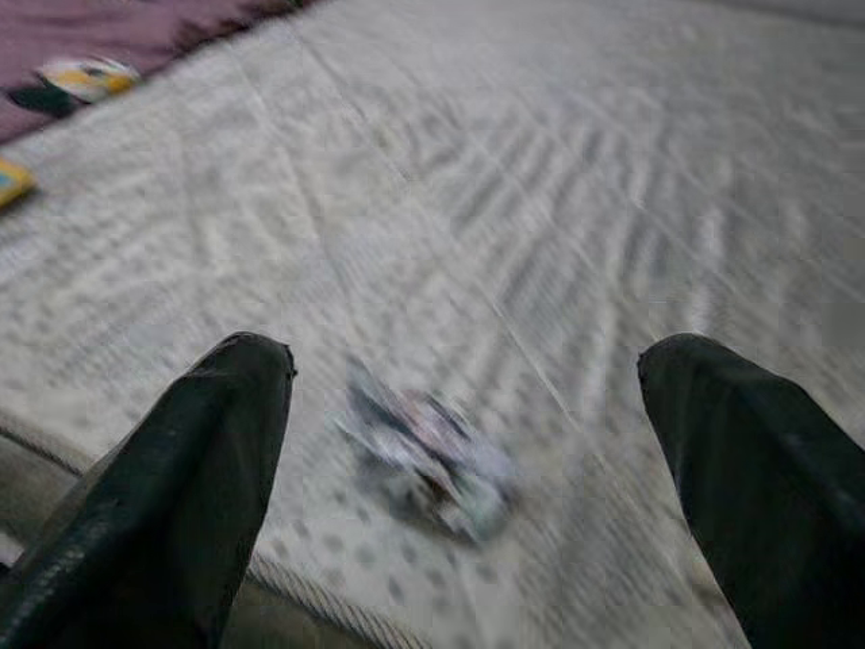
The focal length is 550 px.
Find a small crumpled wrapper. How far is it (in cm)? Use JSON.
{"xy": [426, 454], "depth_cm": 27.2}
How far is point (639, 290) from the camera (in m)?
0.42
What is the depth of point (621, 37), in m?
0.90
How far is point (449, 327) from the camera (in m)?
0.37
